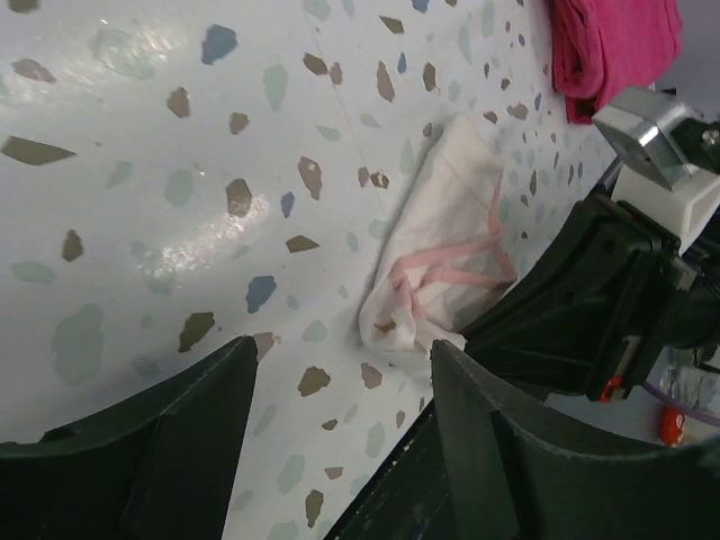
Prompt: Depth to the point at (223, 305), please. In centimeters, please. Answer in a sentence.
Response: The z-distance from the camera to the point at (223, 305) is 18.5cm.

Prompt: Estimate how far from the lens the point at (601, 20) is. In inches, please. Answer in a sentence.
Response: The camera is separated from the point at (601, 20) by 13.3in.

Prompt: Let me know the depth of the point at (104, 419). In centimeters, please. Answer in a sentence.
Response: The point at (104, 419) appears at a camera distance of 8.0cm.

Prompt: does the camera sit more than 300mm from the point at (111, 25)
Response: no

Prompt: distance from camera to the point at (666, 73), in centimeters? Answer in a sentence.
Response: The point at (666, 73) is at a depth of 58.6cm.

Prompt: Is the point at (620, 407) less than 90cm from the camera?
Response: yes

